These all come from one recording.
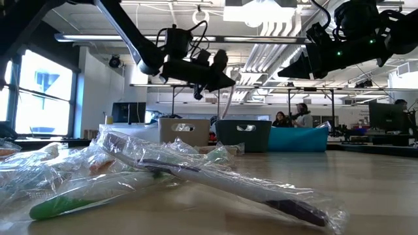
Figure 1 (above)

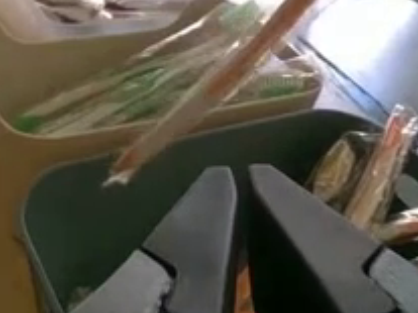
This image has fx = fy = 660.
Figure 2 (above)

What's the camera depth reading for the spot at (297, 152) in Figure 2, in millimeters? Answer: 369 mm
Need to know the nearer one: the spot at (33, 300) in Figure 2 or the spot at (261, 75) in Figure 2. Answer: the spot at (33, 300) in Figure 2
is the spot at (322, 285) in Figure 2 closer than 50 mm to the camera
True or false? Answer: false
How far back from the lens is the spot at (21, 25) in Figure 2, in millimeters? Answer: 465 mm
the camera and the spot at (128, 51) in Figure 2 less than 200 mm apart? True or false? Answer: false
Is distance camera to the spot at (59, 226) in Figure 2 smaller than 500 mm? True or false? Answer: true
